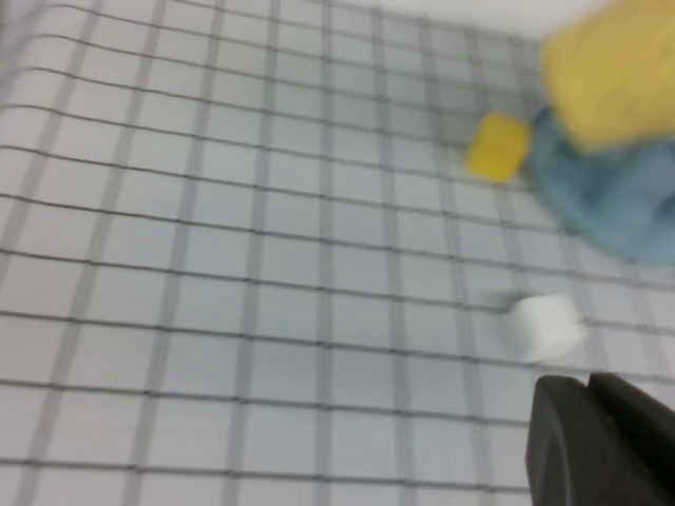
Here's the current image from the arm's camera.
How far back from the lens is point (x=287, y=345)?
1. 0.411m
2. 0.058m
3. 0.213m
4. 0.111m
1. 0.411m
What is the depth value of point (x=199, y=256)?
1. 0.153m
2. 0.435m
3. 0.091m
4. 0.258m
2. 0.435m
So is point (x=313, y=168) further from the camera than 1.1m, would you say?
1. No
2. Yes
1. No
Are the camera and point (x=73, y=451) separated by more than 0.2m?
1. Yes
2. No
1. Yes
